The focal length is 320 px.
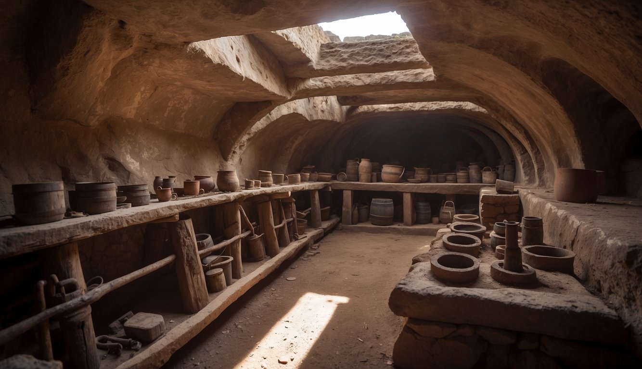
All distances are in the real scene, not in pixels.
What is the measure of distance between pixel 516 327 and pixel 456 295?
39cm

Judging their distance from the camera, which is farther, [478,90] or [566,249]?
[478,90]

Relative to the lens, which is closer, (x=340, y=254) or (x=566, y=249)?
(x=566, y=249)

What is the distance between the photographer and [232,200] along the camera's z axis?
4.28 m

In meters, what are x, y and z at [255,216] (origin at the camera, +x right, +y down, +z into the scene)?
(-1.32, 0.64, 6.50)

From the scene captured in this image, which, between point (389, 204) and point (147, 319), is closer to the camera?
point (147, 319)

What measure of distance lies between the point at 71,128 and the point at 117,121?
534 mm

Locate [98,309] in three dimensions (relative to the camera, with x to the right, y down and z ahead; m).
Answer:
(-2.12, 1.19, 3.09)

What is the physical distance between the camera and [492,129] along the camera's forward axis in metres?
8.34

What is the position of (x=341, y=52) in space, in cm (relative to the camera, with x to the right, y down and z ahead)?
(31, -196, 479)

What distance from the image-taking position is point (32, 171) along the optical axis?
2758mm

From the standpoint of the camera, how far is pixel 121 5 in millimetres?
2252

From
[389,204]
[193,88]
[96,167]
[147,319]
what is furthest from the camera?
[389,204]

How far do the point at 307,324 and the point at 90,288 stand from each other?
207cm

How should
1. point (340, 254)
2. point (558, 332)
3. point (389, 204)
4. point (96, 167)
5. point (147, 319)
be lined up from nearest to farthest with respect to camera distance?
1. point (558, 332)
2. point (147, 319)
3. point (96, 167)
4. point (340, 254)
5. point (389, 204)

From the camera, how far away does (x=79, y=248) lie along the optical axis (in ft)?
9.88

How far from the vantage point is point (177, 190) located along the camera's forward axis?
3.92 metres

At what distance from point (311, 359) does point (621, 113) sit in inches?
175

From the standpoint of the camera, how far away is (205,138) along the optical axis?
5.20 meters

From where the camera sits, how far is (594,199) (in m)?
3.66

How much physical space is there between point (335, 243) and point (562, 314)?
5.17 meters

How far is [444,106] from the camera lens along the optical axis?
308 inches

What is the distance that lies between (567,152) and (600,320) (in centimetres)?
340
